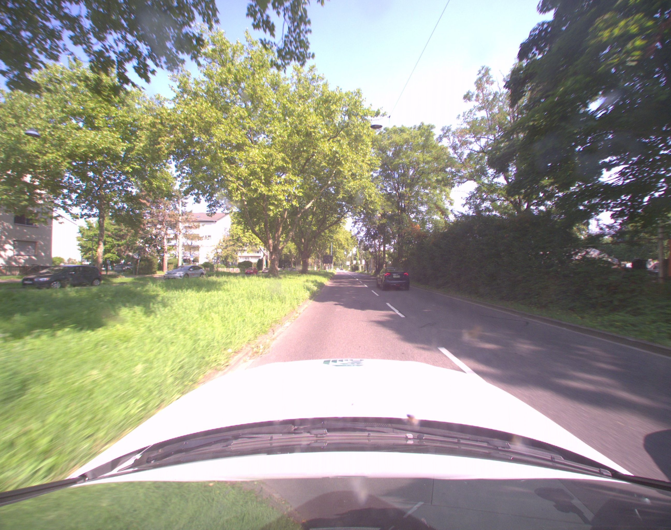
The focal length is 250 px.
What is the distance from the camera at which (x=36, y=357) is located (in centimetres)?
303

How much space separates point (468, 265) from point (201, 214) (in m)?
68.5

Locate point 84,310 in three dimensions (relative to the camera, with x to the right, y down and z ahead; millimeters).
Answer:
(-5522, 1011, 5413)

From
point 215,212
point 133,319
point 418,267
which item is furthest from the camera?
point 215,212

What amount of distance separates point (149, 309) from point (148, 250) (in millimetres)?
43064

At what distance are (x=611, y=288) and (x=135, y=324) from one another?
10771 millimetres

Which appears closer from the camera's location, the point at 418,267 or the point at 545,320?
the point at 545,320

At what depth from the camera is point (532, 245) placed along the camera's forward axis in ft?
27.0

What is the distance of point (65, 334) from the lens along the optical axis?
403cm

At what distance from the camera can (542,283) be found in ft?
25.9

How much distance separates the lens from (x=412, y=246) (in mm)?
23079

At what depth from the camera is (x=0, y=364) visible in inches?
111

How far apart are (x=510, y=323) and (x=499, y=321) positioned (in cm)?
32

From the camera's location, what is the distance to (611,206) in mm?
8036

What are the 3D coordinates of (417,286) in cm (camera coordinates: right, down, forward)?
(569, 168, 1856)

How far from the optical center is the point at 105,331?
4.31 metres

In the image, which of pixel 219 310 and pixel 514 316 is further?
pixel 514 316

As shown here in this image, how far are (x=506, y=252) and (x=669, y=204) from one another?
450 cm

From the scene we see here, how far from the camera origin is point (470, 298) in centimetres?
1144

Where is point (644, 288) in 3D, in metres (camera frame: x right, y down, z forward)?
(6.91, 0.57, 5.69)

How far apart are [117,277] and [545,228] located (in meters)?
31.3

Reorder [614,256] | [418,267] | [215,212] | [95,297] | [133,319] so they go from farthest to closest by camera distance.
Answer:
[215,212], [418,267], [95,297], [614,256], [133,319]

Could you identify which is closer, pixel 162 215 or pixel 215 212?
pixel 215 212
